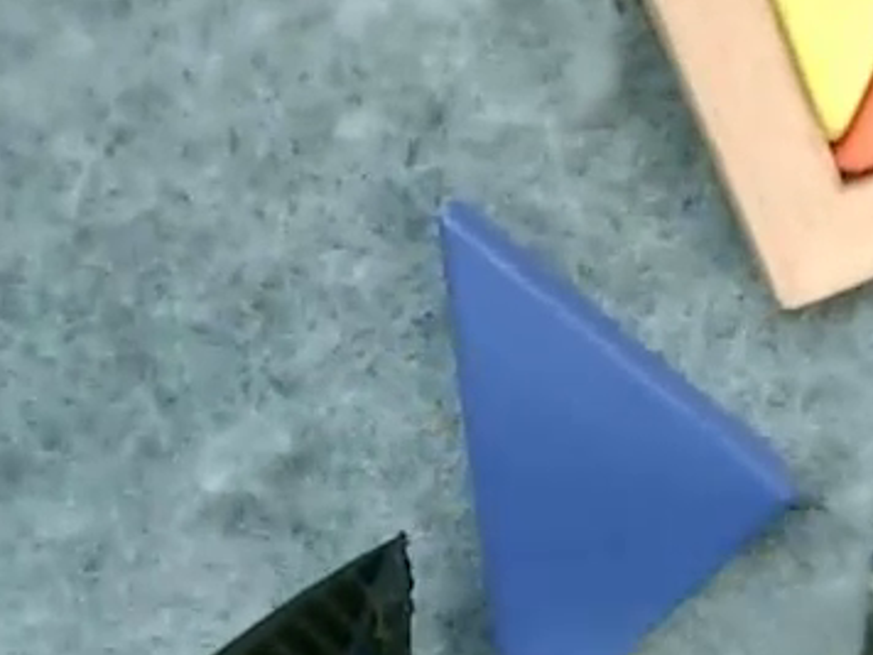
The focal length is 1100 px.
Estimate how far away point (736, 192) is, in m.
0.109
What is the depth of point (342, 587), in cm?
11.6
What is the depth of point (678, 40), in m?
0.104
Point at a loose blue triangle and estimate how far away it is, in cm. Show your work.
Location: (584, 437)
Edge pixels: (469, 478), (760, 437)
Size in the image = sqrt((760 - 469)^2 + (478 - 437)^2) = 294 px
True size ≈ 3.3 cm
Distance from the camera = focal length * true size / size in the image = 1100 * 3.3 / 294 = 12.3 cm
